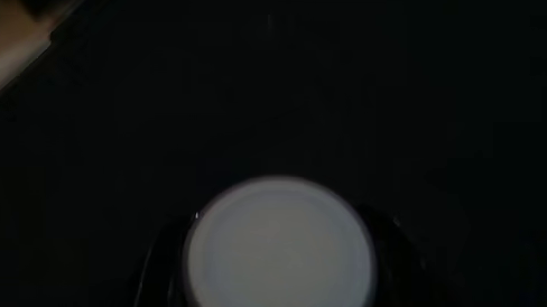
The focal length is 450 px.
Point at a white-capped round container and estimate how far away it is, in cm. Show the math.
Location: (280, 268)
Edges: (185, 282), (374, 282)
Apparent size = 374 - 185 = 189 px
Real size ~ 3.0 cm
Depth = focal length * real size / apparent size = 450 * 3.0 / 189 = 7.1 cm
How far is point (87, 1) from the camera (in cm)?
68.7
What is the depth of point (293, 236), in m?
0.08
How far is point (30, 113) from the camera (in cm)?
64.5
